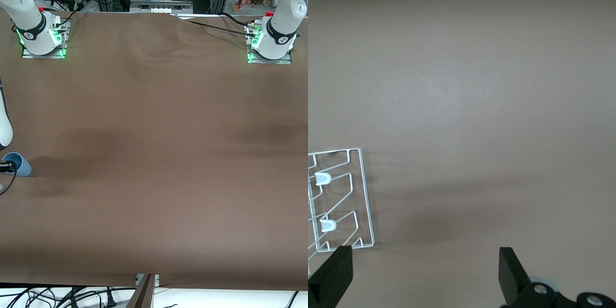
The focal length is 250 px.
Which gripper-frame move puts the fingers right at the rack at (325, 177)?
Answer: 18 cm to the left, 1 cm up, 23 cm forward
